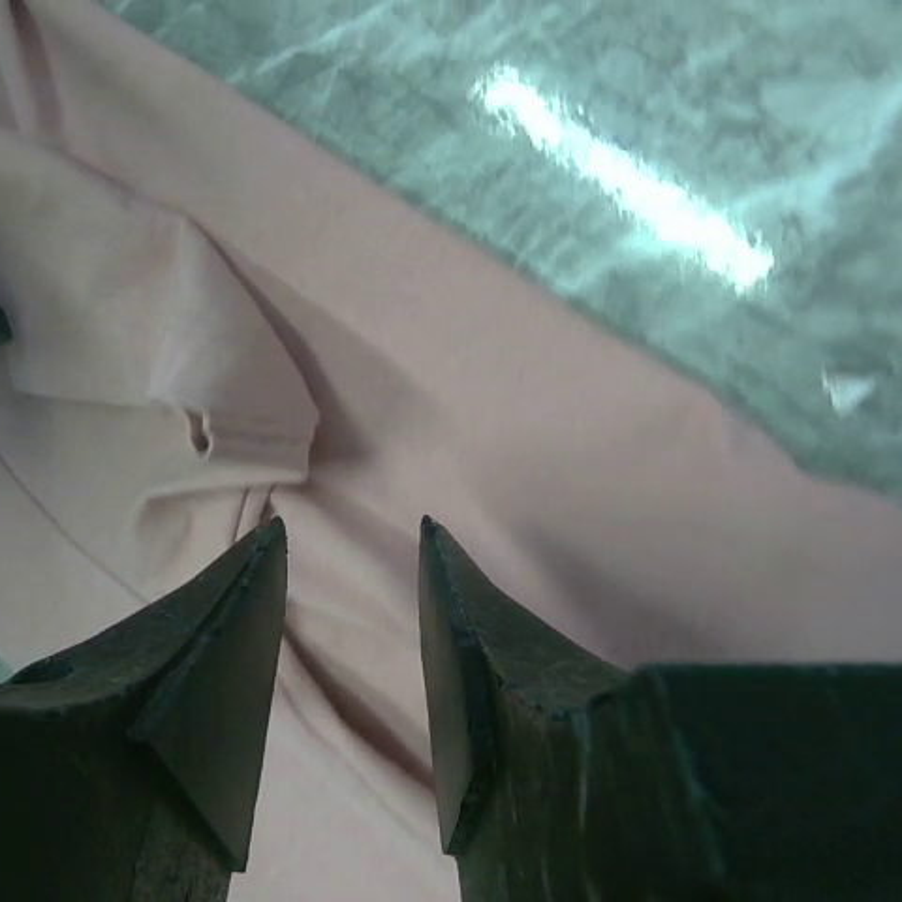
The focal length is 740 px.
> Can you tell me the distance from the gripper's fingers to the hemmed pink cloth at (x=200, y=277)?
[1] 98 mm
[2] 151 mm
1
